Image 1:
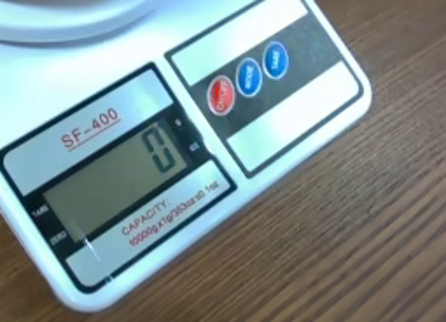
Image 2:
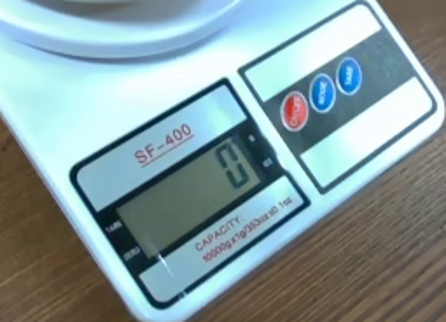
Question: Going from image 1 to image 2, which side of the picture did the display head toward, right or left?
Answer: Right.

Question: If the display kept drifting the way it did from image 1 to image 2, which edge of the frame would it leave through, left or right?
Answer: Right.

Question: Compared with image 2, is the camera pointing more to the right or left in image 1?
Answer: Right.

